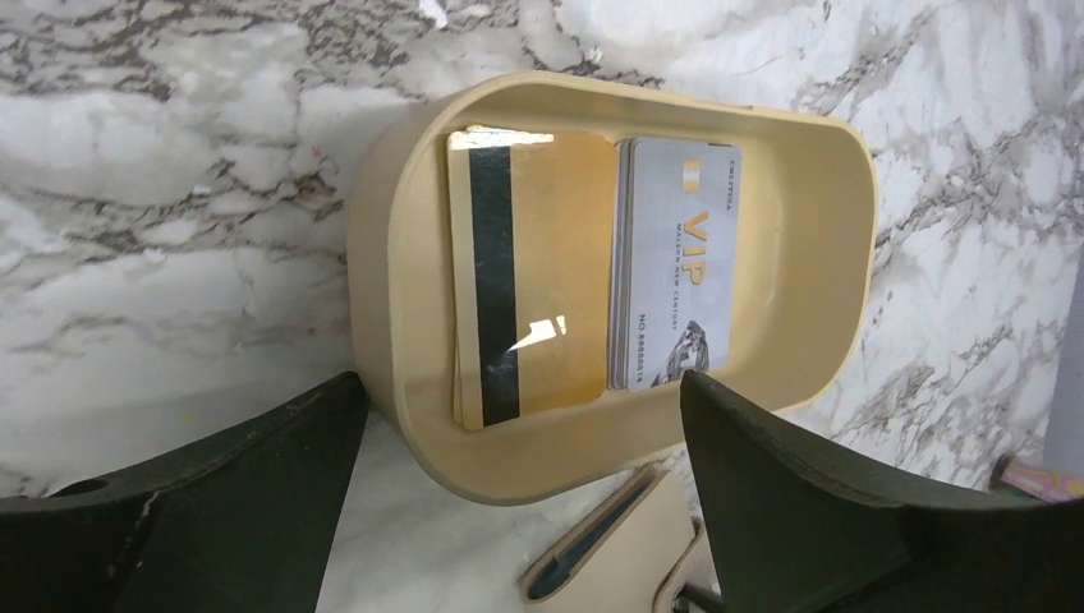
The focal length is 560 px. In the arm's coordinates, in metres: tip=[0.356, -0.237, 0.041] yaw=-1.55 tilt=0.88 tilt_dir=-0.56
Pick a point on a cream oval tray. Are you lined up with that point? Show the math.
Cream oval tray: at (513, 462)
Going straight down, the gripper lands at: (493, 370)
Offset right in the image ≈ 0.001 m
Offset up in the image ≈ -0.025 m
Image right, in the arm's axes = (cos(yaw), sin(yaw)) = (cos(-1.55), sin(-1.55)) = (0.021, -1.000)
Image up, in the arm's axes = (-sin(yaw), cos(yaw)) = (1.000, 0.021)
Move = offset right × image right + offset up × image up = 0.001 × (0.021, -1.000) + (-0.025) × (1.000, 0.021) = (-0.025, -0.002) m
Target = tip + move = (0.356, -0.237) + (-0.025, -0.002) = (0.331, -0.239) m
Distance to move = √((-0.025)² + (-0.002)²) = 0.025 m
Lined up (within 0.02 m)? 0.025 ≥ 0.02, so no
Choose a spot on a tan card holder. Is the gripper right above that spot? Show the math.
Tan card holder: at (623, 562)
Going straight down, the gripper lands at: (493, 370)
Offset right in the image ≈ 0.054 m
Offset up in the image ≈ -0.083 m
Image right, in the arm's axes = (cos(yaw), sin(yaw)) = (cos(-1.55), sin(-1.55)) = (0.021, -1.000)
Image up, in the arm's axes = (-sin(yaw), cos(yaw)) = (1.000, 0.021)
Move = offset right × image right + offset up × image up = 0.054 × (0.021, -1.000) + (-0.083) × (1.000, 0.021) = (-0.082, -0.056) m
Target = tip + move = (0.356, -0.237) + (-0.082, -0.056) = (0.274, -0.293) m
Distance to move = √((-0.082)² + (-0.056)²) = 0.099 m
Lined up (within 0.02 m)? 0.099 ≥ 0.02, so no
